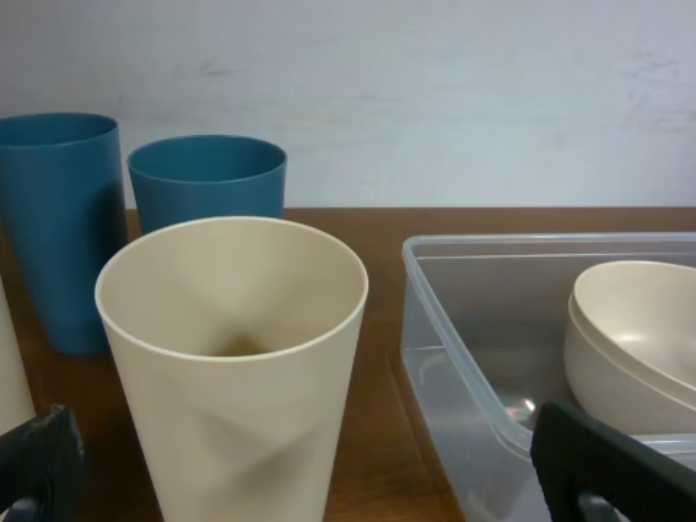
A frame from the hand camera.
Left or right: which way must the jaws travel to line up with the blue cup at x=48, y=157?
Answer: left
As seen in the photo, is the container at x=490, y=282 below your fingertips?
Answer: no
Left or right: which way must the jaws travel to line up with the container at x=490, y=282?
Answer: right
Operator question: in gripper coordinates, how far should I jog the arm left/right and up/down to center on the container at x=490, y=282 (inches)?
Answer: right 5.3, then down 3.9
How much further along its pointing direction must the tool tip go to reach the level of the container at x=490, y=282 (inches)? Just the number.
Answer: 9.6
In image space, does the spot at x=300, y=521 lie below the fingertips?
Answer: yes
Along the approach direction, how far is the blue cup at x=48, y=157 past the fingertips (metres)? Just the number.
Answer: 0.207
